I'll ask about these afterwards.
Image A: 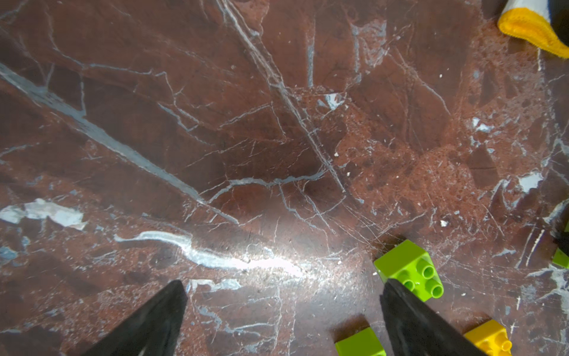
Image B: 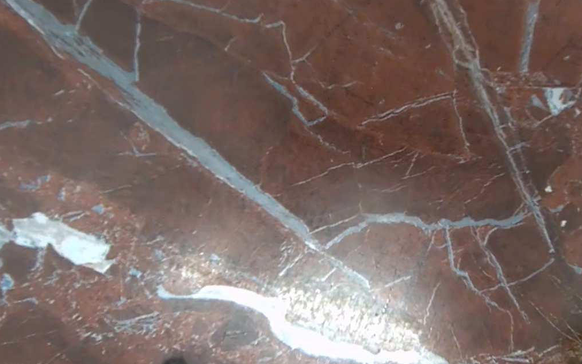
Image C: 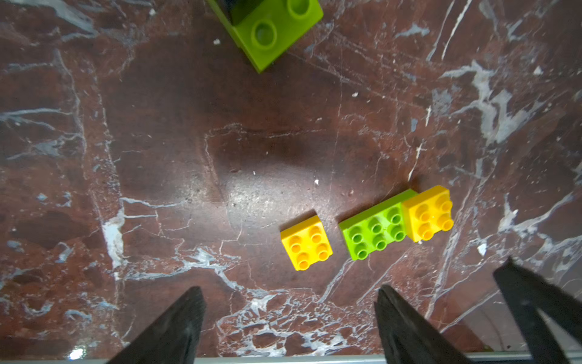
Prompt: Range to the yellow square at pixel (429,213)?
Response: The depth at the yellow square at pixel (429,213) is 149 mm.

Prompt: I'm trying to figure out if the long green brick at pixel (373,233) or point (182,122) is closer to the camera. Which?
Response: The nearer to the camera, of the long green brick at pixel (373,233) and point (182,122), is point (182,122).

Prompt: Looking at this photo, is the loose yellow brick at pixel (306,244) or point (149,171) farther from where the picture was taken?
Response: Comparing point (149,171) and the loose yellow brick at pixel (306,244), the more distant object is the loose yellow brick at pixel (306,244).

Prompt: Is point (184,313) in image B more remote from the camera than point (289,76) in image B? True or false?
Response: true

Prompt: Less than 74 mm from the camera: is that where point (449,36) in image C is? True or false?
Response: false

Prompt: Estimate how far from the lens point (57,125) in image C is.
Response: The camera's distance to point (57,125) in image C comes out to 109 mm.

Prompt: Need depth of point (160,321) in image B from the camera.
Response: From the lens, point (160,321) in image B is about 164 mm away.

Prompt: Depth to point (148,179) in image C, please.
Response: Relative to the camera, point (148,179) in image C sits at a depth of 127 mm.

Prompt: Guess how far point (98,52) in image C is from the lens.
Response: Point (98,52) in image C has a depth from the camera of 102 mm.

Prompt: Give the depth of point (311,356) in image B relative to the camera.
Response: Point (311,356) in image B is at a depth of 161 mm.

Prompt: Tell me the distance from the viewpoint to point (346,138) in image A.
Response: From the lens, point (346,138) in image A is about 137 mm away.

